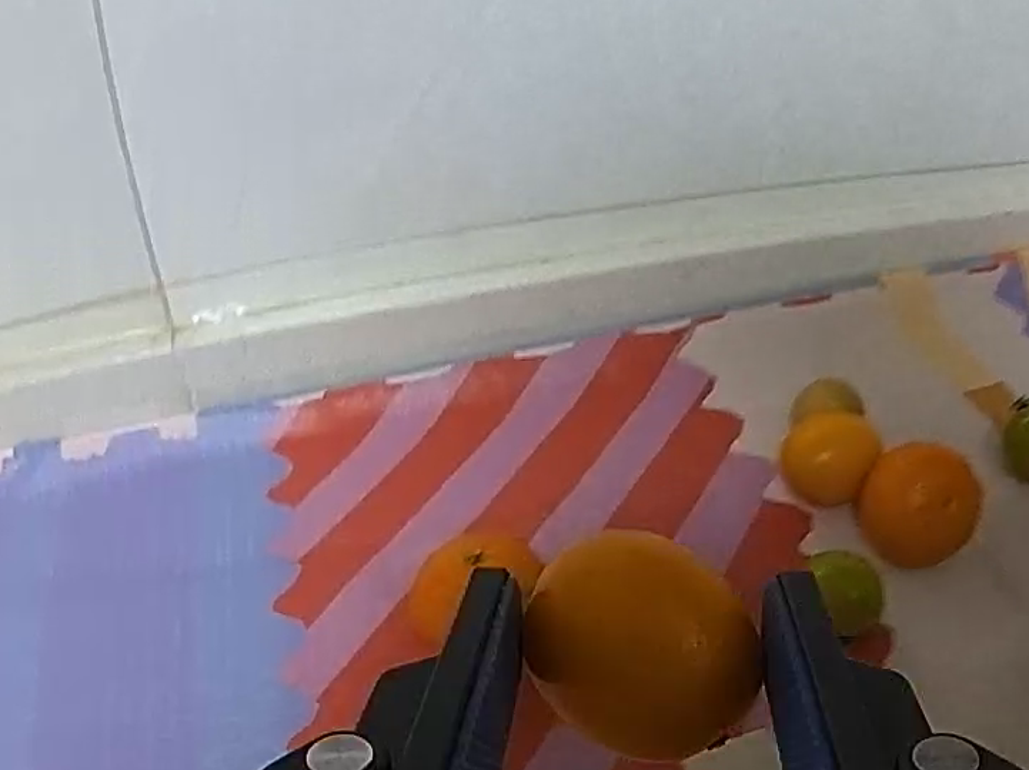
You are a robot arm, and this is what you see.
Is the large orange at (638, 640) under 7.3 centimeters wide?
(A) Yes (B) No
Answer: (A)
Does moving the small orange at (916, 506) to where the large orange at (638, 640) is mean moving it farther from the camera or closer to the camera?
(A) farther (B) closer
Answer: (B)
Which horizontal direction in the frame leads the small orange at (916, 506) to the large orange at (638, 640)?
(A) left (B) right
Answer: (A)
